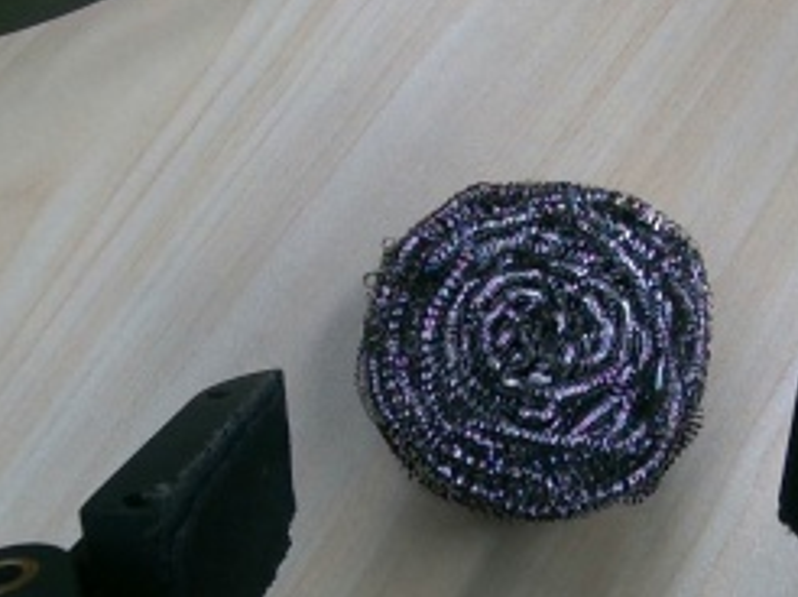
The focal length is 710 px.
**Question:** the steel scourer, width
Answer in cm. Answer in JSON.
**Answer:** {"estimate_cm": 5.4}

**Question:** Find the depth of the steel scourer. Answer in cm. Answer in JSON.
**Answer:** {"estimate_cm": 10.5}

